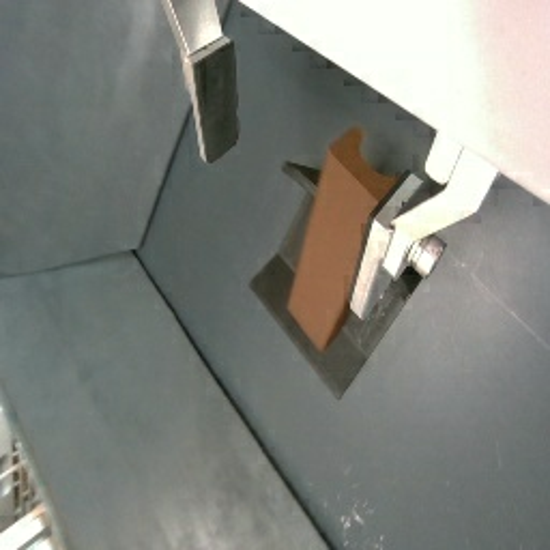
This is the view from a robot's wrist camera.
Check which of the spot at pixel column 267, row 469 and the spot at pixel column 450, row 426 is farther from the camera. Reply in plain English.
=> Of the pair the spot at pixel column 267, row 469 and the spot at pixel column 450, row 426, the one farther out is the spot at pixel column 267, row 469.
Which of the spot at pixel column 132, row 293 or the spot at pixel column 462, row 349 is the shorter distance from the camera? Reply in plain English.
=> For the spot at pixel column 132, row 293 versus the spot at pixel column 462, row 349, closer to the camera is the spot at pixel column 462, row 349.
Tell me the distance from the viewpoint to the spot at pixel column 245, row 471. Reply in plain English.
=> From where the picture was taken, the spot at pixel column 245, row 471 is about 0.374m away.
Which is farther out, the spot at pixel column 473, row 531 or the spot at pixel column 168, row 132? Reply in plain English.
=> Of the spot at pixel column 473, row 531 and the spot at pixel column 168, row 132, the one farther from the camera is the spot at pixel column 168, row 132.
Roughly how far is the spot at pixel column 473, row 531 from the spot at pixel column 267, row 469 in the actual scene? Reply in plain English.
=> The 3D distance between the spot at pixel column 473, row 531 and the spot at pixel column 267, row 469 comes to 0.198m.
